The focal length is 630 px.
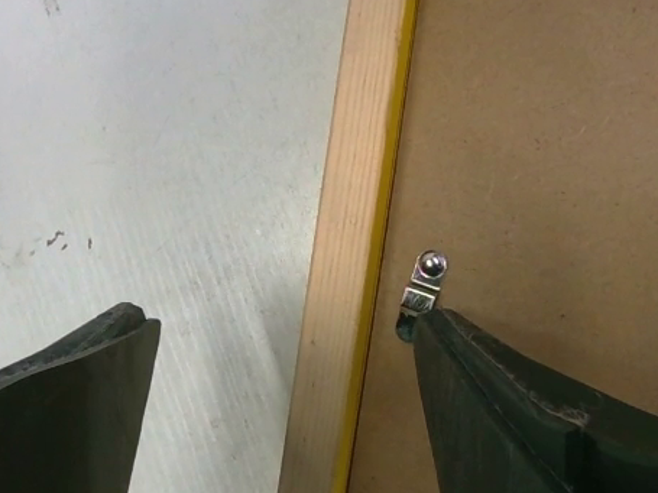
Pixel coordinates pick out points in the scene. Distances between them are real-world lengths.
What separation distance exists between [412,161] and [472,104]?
0.019m

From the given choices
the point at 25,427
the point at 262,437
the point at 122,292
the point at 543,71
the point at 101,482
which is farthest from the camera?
the point at 122,292

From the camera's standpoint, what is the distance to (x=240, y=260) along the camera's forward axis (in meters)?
0.186

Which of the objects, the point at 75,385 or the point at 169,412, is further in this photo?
the point at 169,412

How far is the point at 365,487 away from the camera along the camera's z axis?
6.38 inches

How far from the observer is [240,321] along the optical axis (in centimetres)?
18.6

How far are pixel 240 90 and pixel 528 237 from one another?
9.4cm

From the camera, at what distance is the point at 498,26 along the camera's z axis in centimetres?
15.0

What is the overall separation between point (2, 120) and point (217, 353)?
12.4 cm

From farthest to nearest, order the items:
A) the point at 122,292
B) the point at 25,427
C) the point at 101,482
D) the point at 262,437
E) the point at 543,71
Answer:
the point at 122,292 → the point at 262,437 → the point at 543,71 → the point at 101,482 → the point at 25,427

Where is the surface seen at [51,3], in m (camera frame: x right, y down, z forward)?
(-0.099, -0.087, 0.217)

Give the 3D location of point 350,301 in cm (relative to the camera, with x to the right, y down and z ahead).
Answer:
(0.5, 1.3, 15.5)

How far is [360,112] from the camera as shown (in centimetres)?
15.5

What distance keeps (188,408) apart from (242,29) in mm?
117

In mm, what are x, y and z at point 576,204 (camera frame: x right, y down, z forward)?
(55, -9, 143)

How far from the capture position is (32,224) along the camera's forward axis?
0.219 m

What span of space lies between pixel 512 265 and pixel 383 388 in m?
0.044

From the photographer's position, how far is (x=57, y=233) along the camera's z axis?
21.5 cm

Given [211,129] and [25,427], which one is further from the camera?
[211,129]

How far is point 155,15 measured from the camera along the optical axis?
7.85 inches

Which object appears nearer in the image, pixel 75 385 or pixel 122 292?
pixel 75 385

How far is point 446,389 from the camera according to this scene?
0.125m

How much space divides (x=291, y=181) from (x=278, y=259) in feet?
0.075
